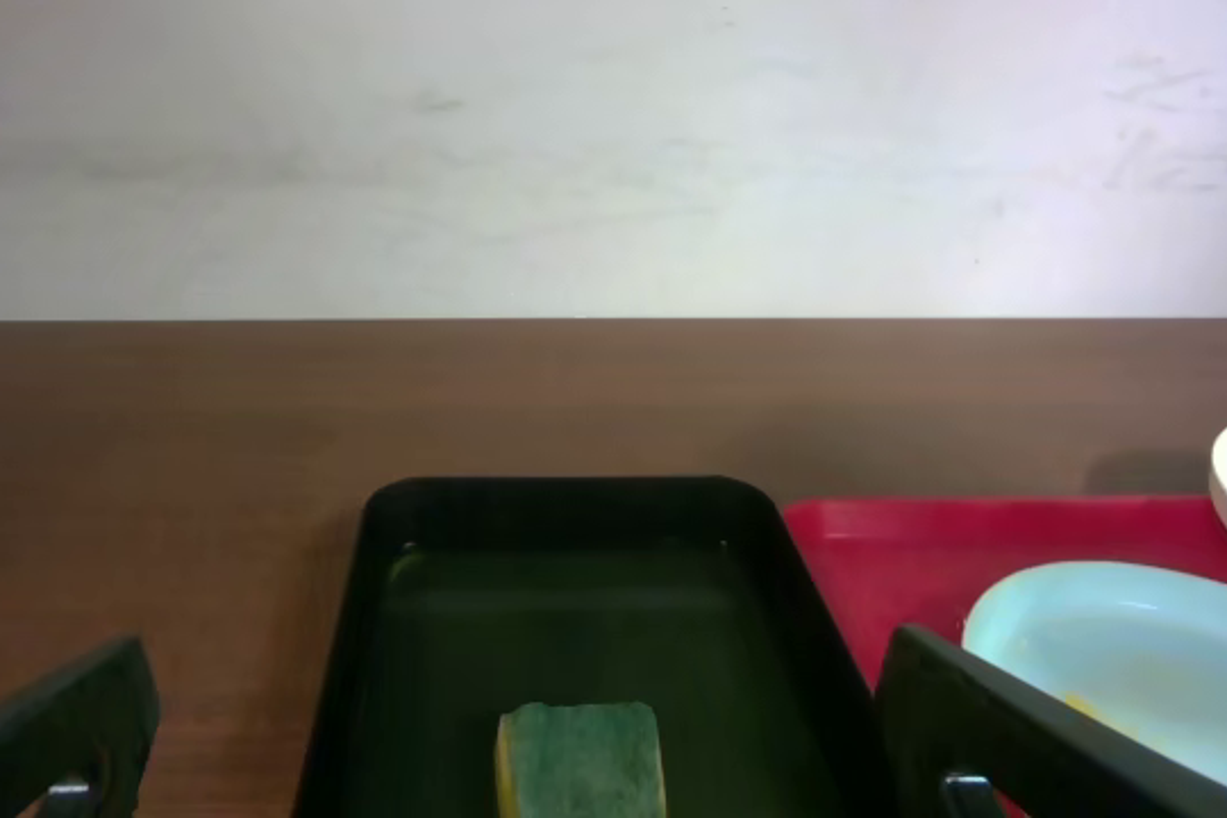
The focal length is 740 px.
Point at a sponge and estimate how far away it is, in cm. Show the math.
Location: (576, 757)
Edges: (496, 760), (660, 760)
Size in the image = 660 - 496 = 164 px
Real size ≈ 5.4 cm
Depth = focal length * real size / size in the image = 740 * 5.4 / 164 = 24.4 cm
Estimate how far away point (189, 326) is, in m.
0.618
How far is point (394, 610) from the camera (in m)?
0.335
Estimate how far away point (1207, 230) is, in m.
0.625
